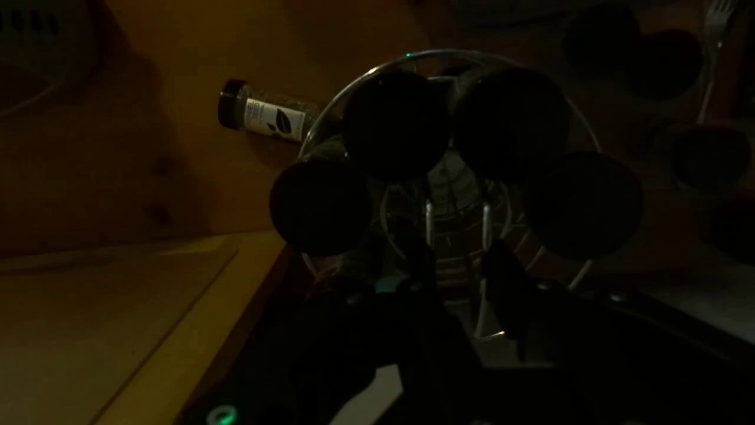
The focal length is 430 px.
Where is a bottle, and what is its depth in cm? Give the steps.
Pixel: (273, 115)
Edges: (259, 133), (273, 94)
Size in pixels = √((273 − 259)² + (133 − 94)²) = 41 px
Actual size ≈ 3.6 cm
Depth = focal length × actual size / size in pixels = 430 × 3.6 / 41 = 37.8 cm
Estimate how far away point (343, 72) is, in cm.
39.5
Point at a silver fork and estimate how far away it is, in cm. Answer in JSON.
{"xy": [716, 25], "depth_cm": 35.5}
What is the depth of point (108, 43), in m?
0.407
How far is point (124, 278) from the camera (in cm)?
39.1
